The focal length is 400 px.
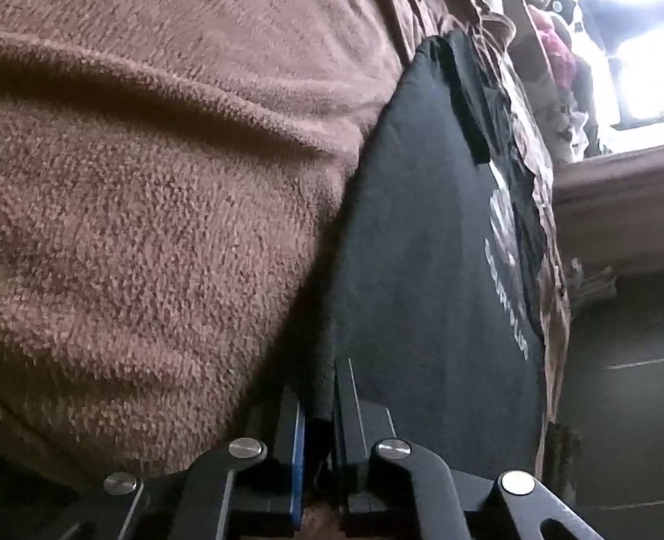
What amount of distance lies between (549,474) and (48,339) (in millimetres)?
831

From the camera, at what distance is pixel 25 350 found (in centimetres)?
6.3

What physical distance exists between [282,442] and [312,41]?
0.18m

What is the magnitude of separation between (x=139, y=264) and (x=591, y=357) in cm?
209.2

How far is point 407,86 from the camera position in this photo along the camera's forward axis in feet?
0.90

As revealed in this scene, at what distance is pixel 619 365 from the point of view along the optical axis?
1.53 meters

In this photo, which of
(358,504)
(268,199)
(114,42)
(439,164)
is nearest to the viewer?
(358,504)

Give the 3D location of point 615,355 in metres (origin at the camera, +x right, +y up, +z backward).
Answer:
(1.388, -0.417, -1.579)

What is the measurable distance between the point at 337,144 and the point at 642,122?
2.78 m

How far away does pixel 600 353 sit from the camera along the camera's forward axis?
163.6cm

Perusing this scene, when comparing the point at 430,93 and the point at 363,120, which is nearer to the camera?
the point at 363,120

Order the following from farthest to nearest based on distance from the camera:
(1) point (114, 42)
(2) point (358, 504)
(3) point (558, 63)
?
1. (3) point (558, 63)
2. (1) point (114, 42)
3. (2) point (358, 504)

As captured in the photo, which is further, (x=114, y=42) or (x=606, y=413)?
(x=606, y=413)

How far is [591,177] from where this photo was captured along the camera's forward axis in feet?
4.87

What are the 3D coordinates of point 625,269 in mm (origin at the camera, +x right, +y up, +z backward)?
(1582, -4, -1742)

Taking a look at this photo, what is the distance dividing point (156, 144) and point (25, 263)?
0.05 meters

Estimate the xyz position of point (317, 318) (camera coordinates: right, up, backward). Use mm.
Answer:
(-5, -17, -141)

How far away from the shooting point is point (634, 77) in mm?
1615

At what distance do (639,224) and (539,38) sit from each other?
989mm

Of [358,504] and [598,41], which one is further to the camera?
[598,41]

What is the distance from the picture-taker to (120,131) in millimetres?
88

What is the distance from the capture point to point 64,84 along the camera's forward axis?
7.4 cm

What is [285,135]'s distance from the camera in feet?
0.47
